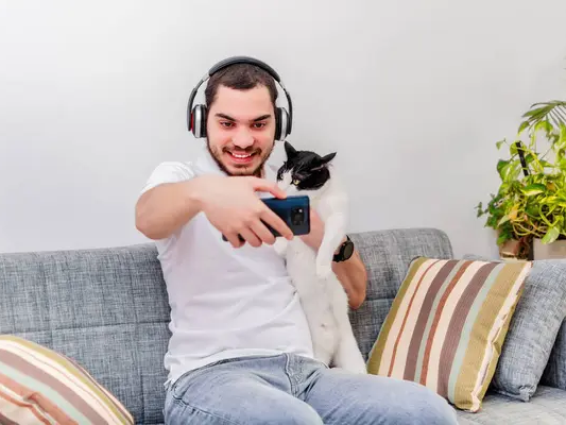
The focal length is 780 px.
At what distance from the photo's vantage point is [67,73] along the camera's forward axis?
2138 millimetres

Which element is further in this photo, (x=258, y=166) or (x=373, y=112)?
(x=373, y=112)

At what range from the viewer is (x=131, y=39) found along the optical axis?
7.24 ft

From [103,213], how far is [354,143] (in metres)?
0.84

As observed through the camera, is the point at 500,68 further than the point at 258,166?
Yes

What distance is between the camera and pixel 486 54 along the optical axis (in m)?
2.69

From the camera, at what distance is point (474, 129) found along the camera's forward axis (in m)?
2.69

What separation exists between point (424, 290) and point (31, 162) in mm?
1128

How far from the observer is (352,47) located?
2.51m

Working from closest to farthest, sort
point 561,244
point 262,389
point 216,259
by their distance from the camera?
point 262,389 < point 216,259 < point 561,244

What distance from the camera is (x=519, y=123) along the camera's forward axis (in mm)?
2764

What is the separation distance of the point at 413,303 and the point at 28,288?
1003 mm

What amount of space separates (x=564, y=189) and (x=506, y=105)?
45 centimetres

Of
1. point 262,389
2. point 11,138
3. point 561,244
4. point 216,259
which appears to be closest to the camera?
point 262,389

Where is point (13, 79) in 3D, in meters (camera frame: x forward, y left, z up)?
(2.09, 0.73, 0.36)

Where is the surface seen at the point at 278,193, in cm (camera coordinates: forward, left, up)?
(140, 1, 3)

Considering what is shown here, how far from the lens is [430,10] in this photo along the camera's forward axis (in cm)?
261

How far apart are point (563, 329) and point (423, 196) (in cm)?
74

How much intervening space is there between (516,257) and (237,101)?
1.27m

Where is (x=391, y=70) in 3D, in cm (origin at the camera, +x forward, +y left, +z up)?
(256, -36, 47)

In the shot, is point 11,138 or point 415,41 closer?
point 11,138

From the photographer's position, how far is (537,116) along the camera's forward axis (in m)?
2.59

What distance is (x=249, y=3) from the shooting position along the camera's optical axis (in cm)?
236
